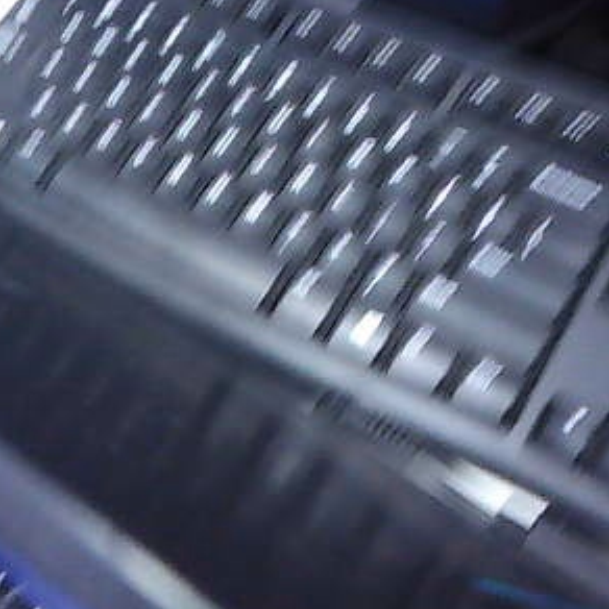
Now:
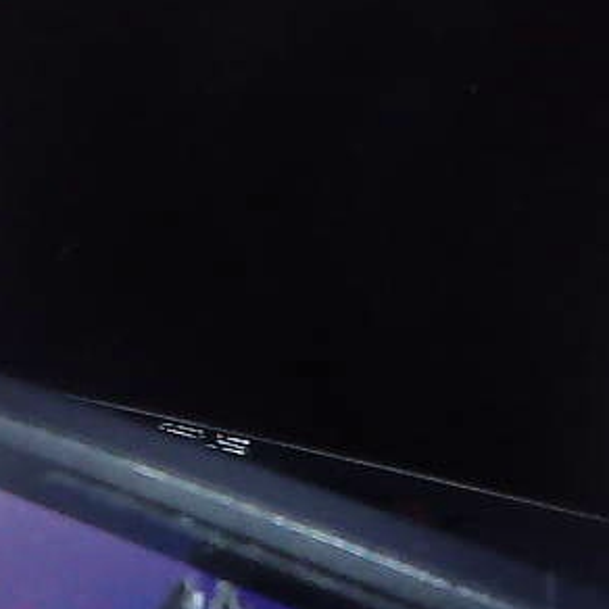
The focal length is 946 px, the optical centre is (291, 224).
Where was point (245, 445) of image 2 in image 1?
out of view
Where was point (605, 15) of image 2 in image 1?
out of view
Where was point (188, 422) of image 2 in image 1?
out of view
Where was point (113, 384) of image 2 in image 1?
out of view
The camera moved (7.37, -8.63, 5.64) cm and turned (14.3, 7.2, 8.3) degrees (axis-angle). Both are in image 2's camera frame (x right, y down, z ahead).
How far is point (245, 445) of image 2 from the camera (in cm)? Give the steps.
In image 1: out of view, so can't triangulate
Estimated depth: about 26.3 cm
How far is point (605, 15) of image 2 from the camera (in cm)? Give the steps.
In image 1: out of view, so can't triangulate
Estimated depth: about 16.3 cm
